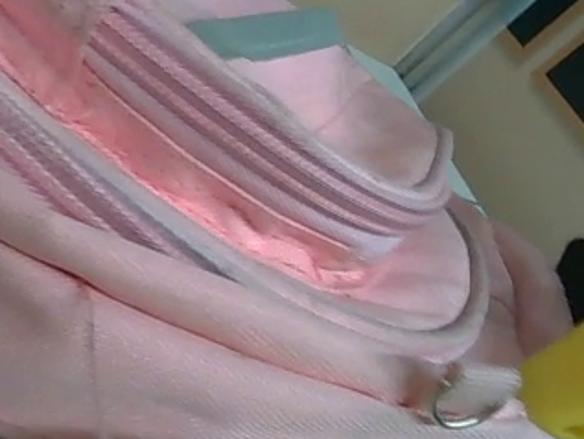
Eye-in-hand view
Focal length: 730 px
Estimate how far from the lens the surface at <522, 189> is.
82.4 centimetres
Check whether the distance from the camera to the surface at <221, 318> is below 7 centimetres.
no
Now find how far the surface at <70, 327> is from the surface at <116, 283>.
1.2 centimetres
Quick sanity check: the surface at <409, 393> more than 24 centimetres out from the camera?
no
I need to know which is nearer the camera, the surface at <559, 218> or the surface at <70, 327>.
the surface at <70, 327>
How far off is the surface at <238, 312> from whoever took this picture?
13.6 centimetres
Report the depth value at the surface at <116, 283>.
13.0 centimetres
